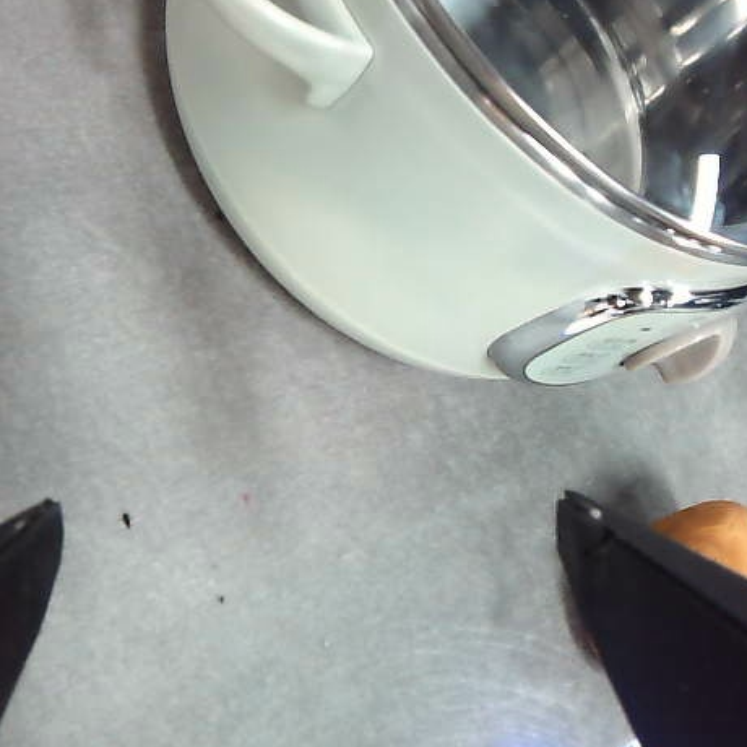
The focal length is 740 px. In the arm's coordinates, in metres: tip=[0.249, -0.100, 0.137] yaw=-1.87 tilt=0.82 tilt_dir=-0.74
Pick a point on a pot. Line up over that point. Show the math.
Pot: pixel (397, 223)
Spot straight below the gripper: (144, 584)
Gap right in the picture ≈ 0.047 m
Gap up in the picture ≈ 0.096 m
Picture right, in the arm's axes = (cos(yaw), sin(yaw)) = (cos(-1.87), sin(-1.87)) = (-0.295, -0.956)
Picture up, in the arm's axes = (-sin(yaw), cos(yaw)) = (0.956, -0.295)
Move = gap right × picture right + gap up × picture up = 0.047 × (-0.295, -0.956) + 0.096 × (0.956, -0.295) = (0.078, -0.073) m
Goal = tip + move = (0.249, -0.100) + (0.078, -0.073) = (0.327, -0.173) m
Distance to move = √(0.078² + (-0.073)²) = 0.107 m
Already lined up (within 0.02 m)? 0.107 ≥ 0.02, so no
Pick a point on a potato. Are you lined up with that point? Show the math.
Potato: pixel (713, 539)
Spot straight below the gripper: (144, 584)
Gap right in the picture ≈ 0.231 m
Gap up in the picture ≈ 0.021 m
Picture right, in the arm's axes = (cos(yaw), sin(yaw)) = (cos(-1.87), sin(-1.87)) = (-0.295, -0.956)
Picture up, in the arm's axes = (-sin(yaw), cos(yaw)) = (0.956, -0.295)
Move = gap right × picture right + gap up × picture up = 0.231 × (-0.295, -0.956) + 0.021 × (0.956, -0.295) = (-0.048, -0.227) m
Goal = tip + move = (0.249, -0.100) + (-0.048, -0.227) = (0.201, -0.327) m
Distance to move = √((-0.048)² + (-0.227)²) = 0.232 m
Lined up (within 0.02 m)? 0.232 ≥ 0.02, so no
